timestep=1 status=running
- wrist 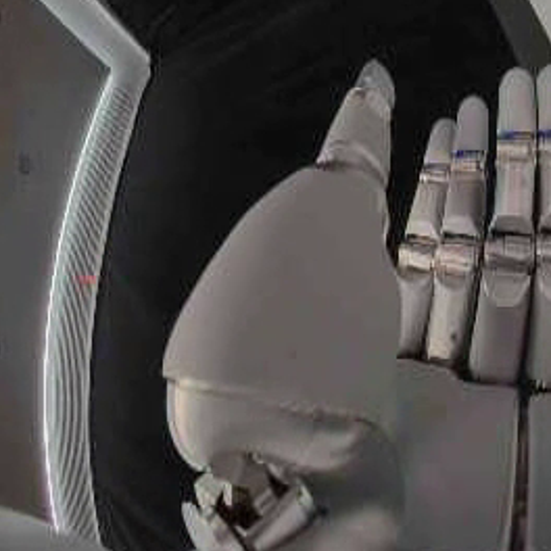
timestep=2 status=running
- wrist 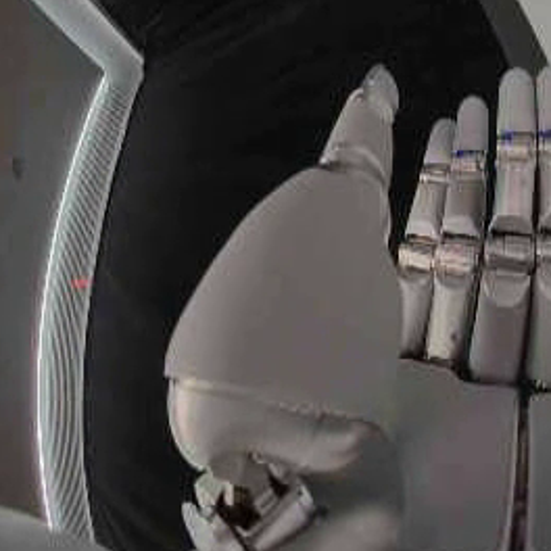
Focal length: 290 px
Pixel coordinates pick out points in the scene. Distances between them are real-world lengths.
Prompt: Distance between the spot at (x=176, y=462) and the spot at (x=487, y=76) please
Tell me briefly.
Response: Roughly 52.9 inches.

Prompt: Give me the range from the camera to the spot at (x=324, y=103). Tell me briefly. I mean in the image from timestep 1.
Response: That's 29.6 inches.

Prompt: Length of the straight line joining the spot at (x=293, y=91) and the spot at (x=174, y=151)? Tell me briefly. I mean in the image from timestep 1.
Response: I'd say 24.5 inches.

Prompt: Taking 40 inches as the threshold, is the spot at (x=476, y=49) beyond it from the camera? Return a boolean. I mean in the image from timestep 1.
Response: false

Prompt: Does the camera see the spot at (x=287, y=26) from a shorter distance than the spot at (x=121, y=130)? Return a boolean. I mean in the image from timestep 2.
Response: true

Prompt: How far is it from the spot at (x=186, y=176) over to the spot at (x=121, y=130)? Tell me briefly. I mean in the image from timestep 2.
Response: Around 32.8 inches.

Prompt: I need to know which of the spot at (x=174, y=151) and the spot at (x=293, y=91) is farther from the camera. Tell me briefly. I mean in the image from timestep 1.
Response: The spot at (x=174, y=151) is further.

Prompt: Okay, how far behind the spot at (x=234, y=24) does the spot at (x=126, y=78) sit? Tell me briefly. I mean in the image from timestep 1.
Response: The spot at (x=126, y=78) is farther by 15.0 inches.

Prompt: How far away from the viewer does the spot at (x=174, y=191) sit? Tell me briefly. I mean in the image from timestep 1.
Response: Close to 45.0 inches.

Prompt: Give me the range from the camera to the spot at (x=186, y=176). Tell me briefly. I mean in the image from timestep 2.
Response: Around 42.5 inches.

